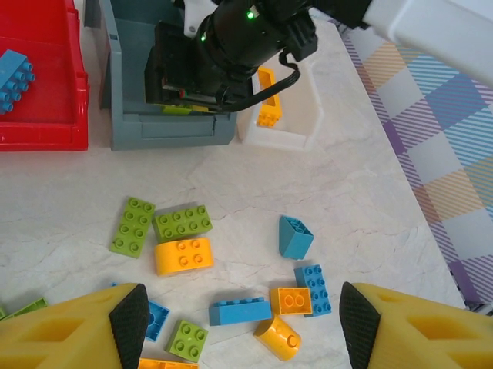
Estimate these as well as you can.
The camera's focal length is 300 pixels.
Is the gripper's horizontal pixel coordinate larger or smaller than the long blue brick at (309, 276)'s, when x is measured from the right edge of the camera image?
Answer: larger
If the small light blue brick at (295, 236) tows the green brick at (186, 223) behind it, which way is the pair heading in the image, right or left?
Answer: right
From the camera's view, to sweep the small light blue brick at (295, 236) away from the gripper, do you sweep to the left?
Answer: no
